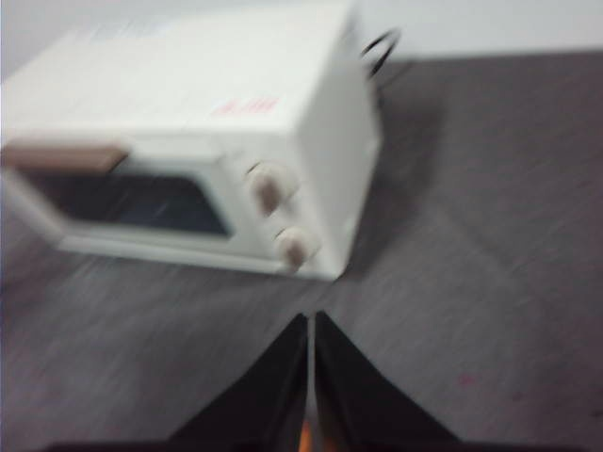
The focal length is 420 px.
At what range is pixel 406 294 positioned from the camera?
404 mm

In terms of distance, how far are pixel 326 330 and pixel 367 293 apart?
31.3 centimetres

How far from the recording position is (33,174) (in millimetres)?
440

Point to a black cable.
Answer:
[379,66]

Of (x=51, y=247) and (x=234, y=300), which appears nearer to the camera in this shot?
(x=234, y=300)

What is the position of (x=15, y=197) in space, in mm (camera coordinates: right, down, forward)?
(-322, -30, 468)

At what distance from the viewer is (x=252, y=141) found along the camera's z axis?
0.953 ft

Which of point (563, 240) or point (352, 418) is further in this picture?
point (563, 240)

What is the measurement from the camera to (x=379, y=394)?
7.9 centimetres

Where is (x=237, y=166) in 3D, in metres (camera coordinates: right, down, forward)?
(-0.053, -0.044, 0.315)

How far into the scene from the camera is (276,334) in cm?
40.5

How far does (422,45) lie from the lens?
0.67m

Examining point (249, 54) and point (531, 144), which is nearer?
point (249, 54)

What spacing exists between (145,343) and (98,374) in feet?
0.17

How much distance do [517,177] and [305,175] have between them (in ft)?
0.93

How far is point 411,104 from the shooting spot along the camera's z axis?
597 mm

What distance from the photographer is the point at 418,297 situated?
0.40 meters

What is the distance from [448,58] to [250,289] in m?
0.47
